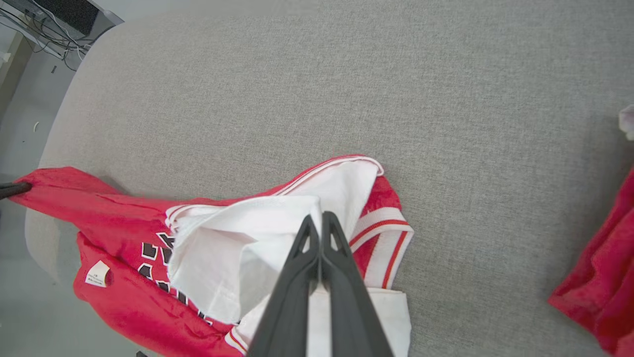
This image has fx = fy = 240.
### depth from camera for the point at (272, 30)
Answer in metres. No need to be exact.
It's 0.28 metres away.

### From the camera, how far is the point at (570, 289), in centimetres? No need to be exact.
Somewhere near 13 centimetres.

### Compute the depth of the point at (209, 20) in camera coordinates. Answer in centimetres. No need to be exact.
Looks like 33 centimetres.

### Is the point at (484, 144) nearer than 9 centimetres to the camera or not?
nope

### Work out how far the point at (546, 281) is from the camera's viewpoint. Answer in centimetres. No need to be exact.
The camera is 14 centimetres from the point at (546, 281).

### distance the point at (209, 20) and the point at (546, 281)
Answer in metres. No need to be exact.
I'd say 0.46 metres.

